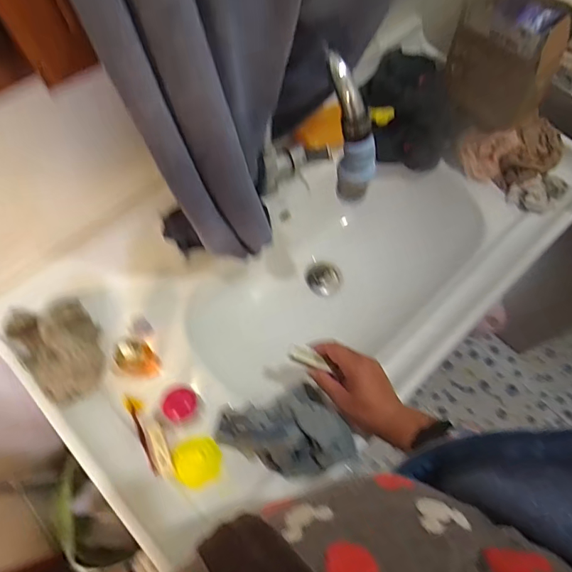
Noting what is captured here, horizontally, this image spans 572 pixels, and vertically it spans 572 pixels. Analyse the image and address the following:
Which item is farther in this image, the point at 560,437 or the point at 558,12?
the point at 558,12

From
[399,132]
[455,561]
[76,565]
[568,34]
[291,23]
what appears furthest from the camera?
[76,565]

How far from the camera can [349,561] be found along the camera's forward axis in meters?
0.199

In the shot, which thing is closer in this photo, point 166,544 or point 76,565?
point 166,544

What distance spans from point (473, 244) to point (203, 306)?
0.461 meters

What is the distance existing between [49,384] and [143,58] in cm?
42.9

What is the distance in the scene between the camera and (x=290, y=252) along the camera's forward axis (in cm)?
79.9

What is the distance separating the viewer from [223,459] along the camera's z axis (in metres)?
0.564

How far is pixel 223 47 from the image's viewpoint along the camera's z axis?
0.350m

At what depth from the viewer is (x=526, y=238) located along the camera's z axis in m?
0.687

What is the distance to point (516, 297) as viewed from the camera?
141.5 cm

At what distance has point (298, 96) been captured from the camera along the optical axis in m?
0.553

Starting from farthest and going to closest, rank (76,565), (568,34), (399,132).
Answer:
(76,565), (399,132), (568,34)

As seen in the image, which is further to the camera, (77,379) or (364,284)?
(364,284)

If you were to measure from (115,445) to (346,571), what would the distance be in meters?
0.444

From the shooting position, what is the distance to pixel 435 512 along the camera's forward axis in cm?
22.5

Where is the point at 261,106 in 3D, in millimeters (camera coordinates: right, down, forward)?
(-25, -193, 456)

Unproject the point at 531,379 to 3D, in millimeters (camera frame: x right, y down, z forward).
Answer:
(810, 307, 1356)

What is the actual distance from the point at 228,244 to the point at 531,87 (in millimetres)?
524

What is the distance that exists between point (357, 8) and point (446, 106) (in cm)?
35.6

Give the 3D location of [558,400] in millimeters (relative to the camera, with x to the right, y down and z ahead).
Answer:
(885, 370, 1328)

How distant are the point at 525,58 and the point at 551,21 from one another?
0.255 feet

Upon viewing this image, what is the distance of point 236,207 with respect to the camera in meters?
0.515
